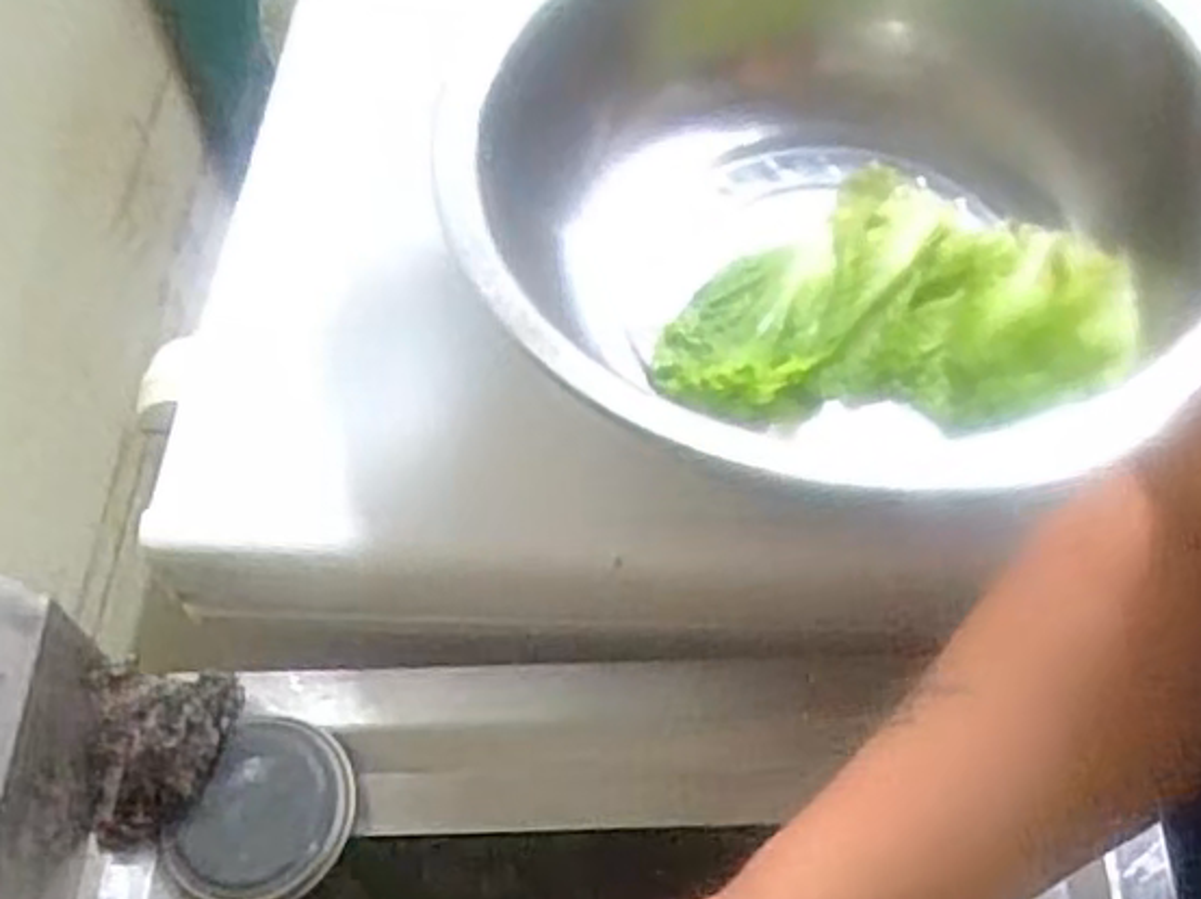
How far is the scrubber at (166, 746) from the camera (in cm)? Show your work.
Edge pixels: (130, 666), (130, 850)
Real span ≈ 8.0 cm
Span in the image = 850 - 666 = 184 px
Focal length ≈ 1300 px
Distance from the camera = focal length * real span / span in the image = 1300 * 8.0 / 184 = 56.5 cm
